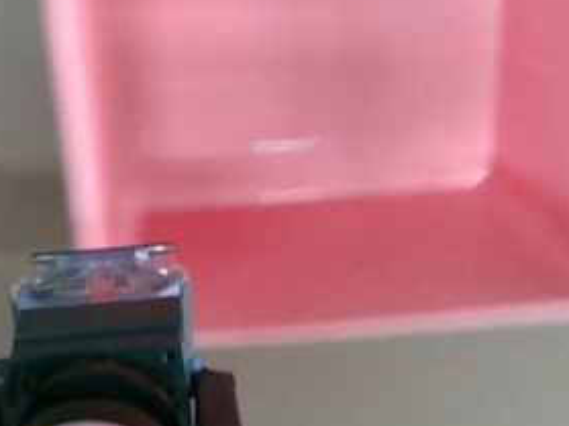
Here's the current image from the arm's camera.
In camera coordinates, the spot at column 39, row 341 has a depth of 14.6 centimeters.
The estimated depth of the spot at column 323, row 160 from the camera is 27.7 centimeters.
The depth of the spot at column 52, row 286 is 16.1 centimeters.
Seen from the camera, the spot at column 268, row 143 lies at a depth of 27.1 centimeters.
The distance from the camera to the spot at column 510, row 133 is 27.0 centimeters.
